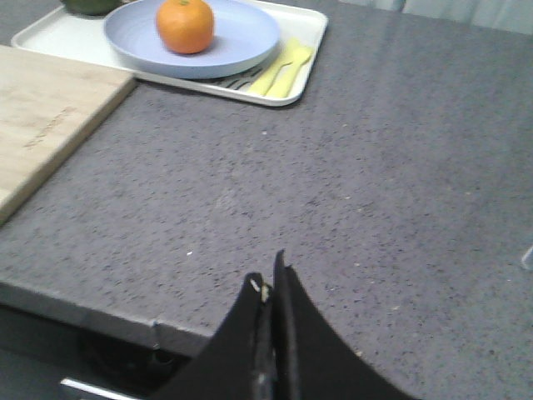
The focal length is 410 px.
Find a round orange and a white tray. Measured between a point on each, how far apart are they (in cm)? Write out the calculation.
Round orange: pixel (184, 21), depth ≈ 49.0 cm
White tray: pixel (63, 35), depth ≈ 56.4 cm
Offset across the image ≈ 17.9 cm
Depth offset = 56.4 - 49.0 = 7.4 cm
Straight-line distance = √(offset across the image² + depth offset²) = √(17.9² + 7.4²) = 19.4 cm
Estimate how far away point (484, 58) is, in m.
0.60
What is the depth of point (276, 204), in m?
0.37
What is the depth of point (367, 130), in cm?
46.1
